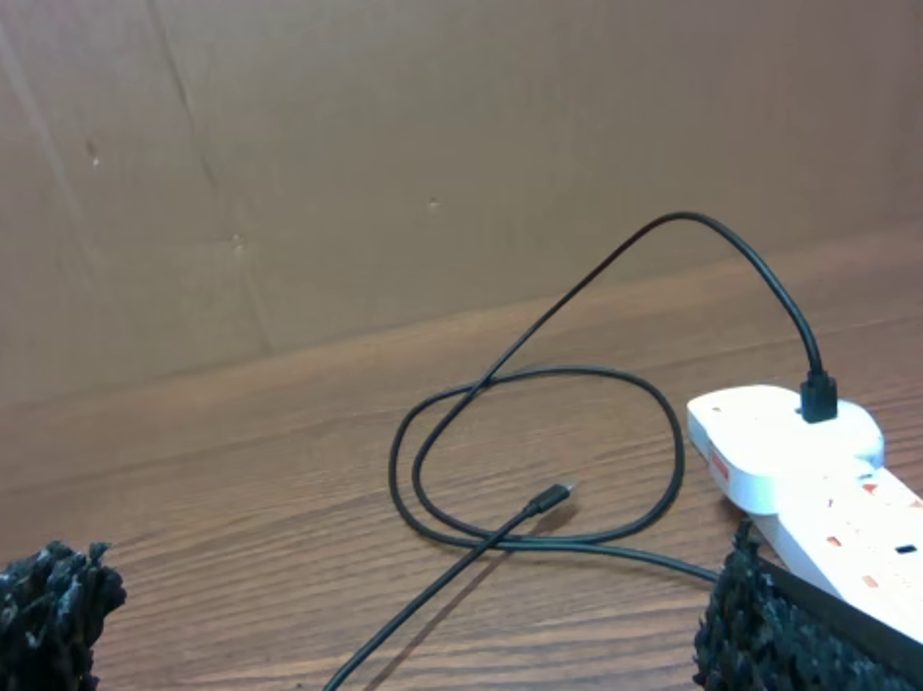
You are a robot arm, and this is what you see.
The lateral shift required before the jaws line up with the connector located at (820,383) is 18.2 centimeters to the right.
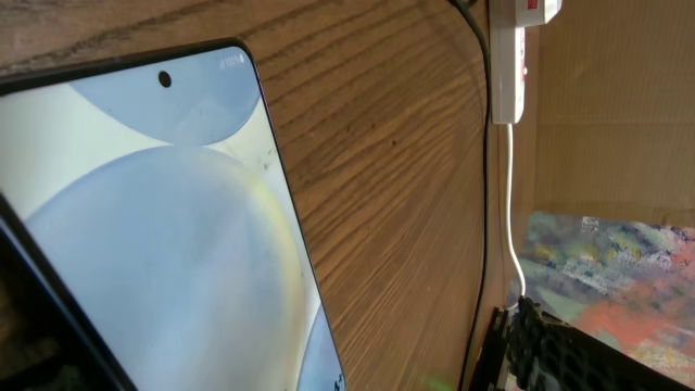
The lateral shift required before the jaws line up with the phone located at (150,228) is 4.8 centimeters to the left.
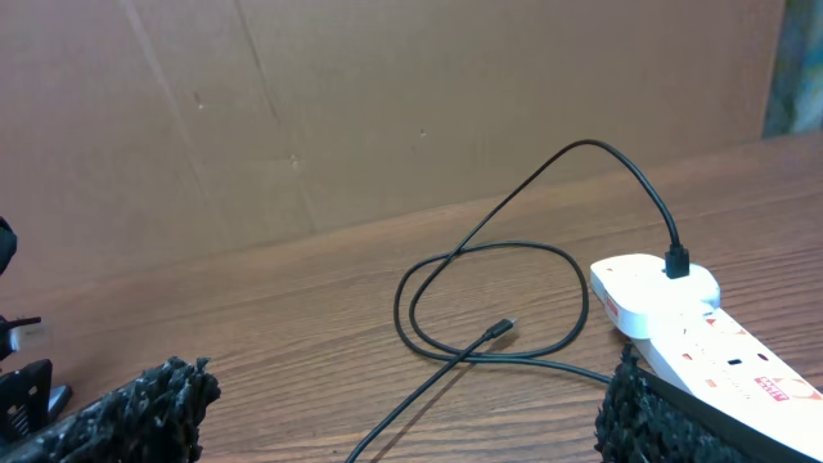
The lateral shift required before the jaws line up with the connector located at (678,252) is 18.2 centimeters to the right.
